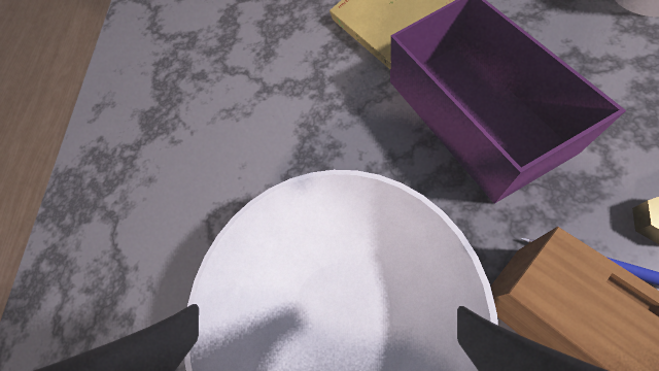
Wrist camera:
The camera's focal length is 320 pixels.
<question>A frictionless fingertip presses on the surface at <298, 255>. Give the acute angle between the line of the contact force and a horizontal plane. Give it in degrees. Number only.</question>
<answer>54</answer>
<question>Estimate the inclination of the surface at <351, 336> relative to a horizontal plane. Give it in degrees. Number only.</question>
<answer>0</answer>
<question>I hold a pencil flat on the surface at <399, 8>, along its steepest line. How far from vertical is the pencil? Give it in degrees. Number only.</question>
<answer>80</answer>
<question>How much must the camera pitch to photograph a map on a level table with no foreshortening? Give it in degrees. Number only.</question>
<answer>25</answer>
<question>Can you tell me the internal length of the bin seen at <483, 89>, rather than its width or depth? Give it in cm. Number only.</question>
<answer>12.2</answer>
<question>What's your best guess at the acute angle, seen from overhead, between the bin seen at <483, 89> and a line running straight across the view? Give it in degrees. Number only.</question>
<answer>62</answer>
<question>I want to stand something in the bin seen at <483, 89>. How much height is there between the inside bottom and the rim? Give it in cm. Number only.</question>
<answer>4.6</answer>
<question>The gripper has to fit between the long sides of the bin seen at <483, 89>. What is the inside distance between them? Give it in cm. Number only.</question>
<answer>6.4</answer>
